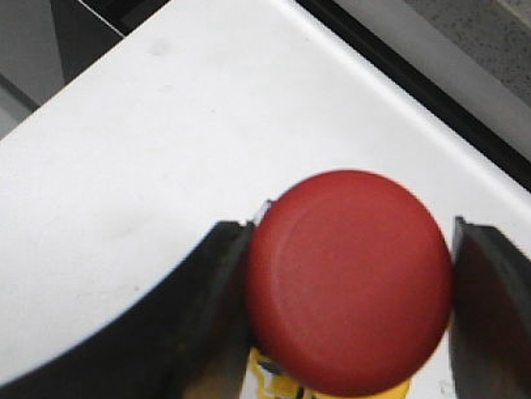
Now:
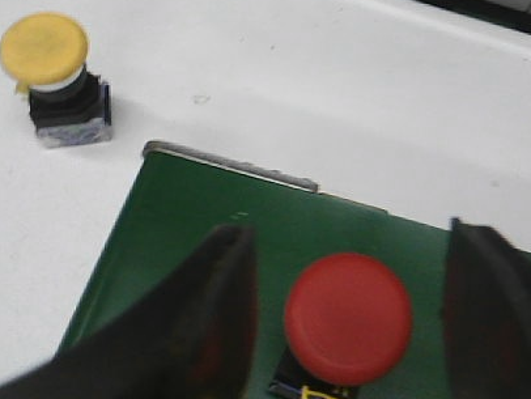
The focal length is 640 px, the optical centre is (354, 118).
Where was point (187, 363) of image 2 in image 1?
on the gripper
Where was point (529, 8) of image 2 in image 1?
out of view
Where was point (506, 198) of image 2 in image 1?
out of view
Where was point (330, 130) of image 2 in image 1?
out of view
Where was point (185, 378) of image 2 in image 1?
on the gripper
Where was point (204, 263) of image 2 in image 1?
on the gripper
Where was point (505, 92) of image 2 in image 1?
out of view
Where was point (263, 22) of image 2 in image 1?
out of view
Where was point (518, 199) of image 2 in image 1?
out of view
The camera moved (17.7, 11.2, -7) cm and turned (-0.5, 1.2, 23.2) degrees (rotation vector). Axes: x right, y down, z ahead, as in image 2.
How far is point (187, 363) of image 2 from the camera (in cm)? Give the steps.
Same point in image 1: it moves with the camera, so can't triangulate
Depth ~ 7.7 cm
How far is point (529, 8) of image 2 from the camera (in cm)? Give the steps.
Same point in image 1: out of view, so can't triangulate
Depth ~ 42.8 cm
